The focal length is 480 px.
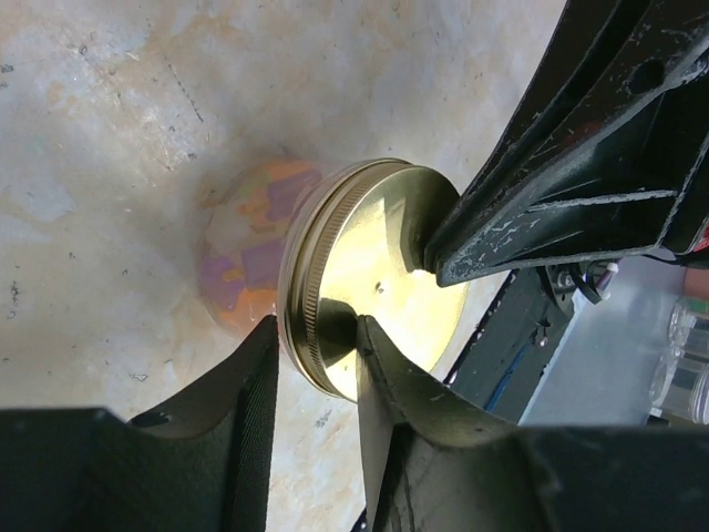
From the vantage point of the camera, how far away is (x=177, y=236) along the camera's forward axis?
0.173 metres

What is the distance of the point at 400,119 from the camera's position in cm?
24.8

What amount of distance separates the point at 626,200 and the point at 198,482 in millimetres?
157

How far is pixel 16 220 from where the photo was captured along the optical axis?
13.4 centimetres

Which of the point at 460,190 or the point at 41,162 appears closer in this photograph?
the point at 41,162

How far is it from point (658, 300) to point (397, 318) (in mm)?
650

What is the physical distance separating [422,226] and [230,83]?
0.090 m

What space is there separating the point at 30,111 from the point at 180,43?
55 mm

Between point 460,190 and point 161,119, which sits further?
point 460,190

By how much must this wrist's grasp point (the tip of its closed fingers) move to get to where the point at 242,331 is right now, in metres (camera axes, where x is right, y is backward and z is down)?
(-0.033, -0.039, 0.007)

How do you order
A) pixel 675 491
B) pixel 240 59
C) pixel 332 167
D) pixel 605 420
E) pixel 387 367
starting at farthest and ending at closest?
1. pixel 605 420
2. pixel 332 167
3. pixel 240 59
4. pixel 387 367
5. pixel 675 491

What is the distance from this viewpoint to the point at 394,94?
24.2 cm

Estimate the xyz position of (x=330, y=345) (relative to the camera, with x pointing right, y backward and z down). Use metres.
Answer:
(-0.007, -0.142, 0.023)

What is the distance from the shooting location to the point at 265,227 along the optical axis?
6.56 inches

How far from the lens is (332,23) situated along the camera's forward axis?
206 millimetres

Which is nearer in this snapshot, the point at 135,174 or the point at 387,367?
the point at 387,367

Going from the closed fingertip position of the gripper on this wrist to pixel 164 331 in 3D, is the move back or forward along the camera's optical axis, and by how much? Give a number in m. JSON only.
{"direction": "forward", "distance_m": 0.027}

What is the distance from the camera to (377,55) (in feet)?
0.750

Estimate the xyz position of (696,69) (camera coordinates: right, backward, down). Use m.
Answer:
(0.091, -0.134, -0.052)

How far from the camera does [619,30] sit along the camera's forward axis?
0.144 m

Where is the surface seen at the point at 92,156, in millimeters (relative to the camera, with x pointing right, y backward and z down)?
(-84, -147, -35)

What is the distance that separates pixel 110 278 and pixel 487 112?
243 mm

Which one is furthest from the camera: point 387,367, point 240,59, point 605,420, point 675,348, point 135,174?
point 675,348

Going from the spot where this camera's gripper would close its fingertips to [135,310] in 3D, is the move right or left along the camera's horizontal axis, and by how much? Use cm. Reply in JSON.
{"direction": "left", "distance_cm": 6.7}

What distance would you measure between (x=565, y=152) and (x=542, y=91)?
24mm

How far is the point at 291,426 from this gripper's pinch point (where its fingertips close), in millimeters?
104

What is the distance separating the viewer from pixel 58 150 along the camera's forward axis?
0.139m
